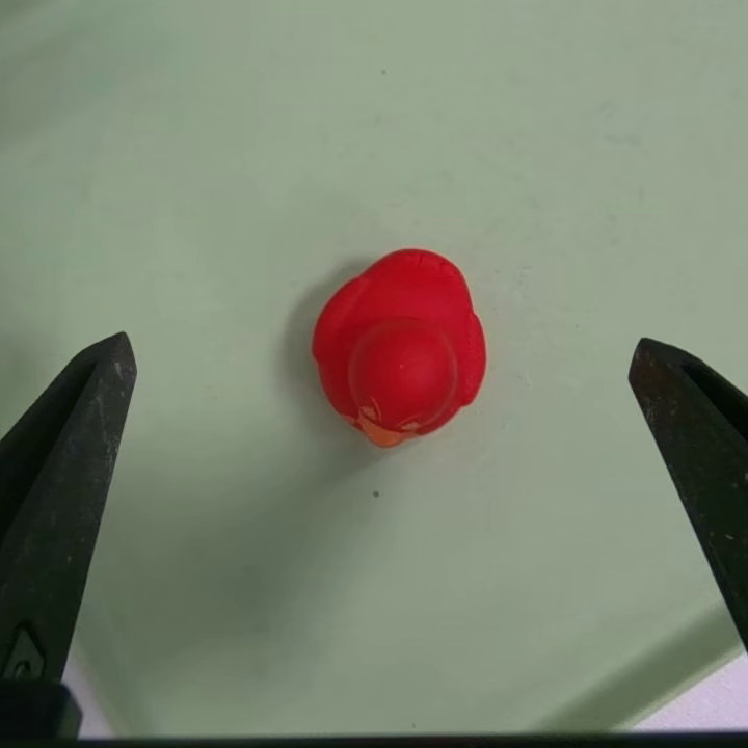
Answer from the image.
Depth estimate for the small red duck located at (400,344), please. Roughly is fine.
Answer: About 16 cm
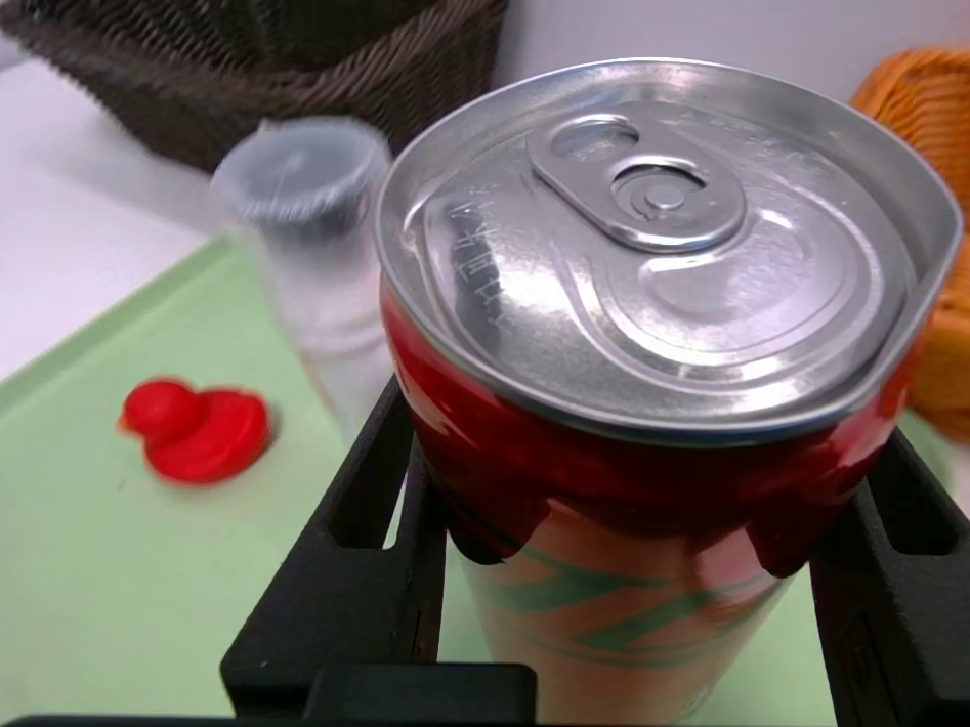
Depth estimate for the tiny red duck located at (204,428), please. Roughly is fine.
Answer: About 27 cm
